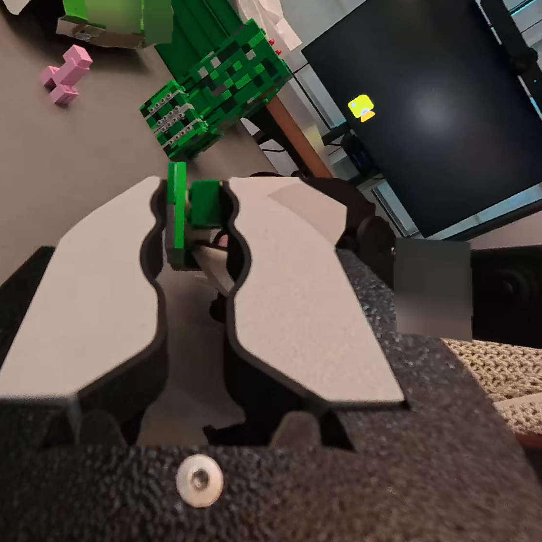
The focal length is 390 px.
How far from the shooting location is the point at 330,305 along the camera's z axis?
3.37 inches

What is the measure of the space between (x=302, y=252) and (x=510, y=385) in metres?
0.38

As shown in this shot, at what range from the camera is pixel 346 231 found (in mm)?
226

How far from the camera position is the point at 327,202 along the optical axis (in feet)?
0.67

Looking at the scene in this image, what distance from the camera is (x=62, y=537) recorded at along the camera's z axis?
0.05 metres

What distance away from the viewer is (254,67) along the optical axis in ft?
1.17

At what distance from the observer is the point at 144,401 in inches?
3.01

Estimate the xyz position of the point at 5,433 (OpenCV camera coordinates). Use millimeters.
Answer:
(-40, 24, 56)

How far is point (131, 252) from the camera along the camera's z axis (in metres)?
0.09

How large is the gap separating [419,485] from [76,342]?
0.06 meters

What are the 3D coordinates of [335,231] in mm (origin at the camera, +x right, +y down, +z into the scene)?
(31, -23, 210)

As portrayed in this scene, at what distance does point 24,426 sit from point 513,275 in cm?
20.9

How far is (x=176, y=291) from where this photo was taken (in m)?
0.28

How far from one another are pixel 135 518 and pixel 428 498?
0.04 metres

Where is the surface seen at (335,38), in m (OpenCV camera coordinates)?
(0.421, -1.564, 2.525)

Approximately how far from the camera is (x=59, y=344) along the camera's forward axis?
0.222 feet
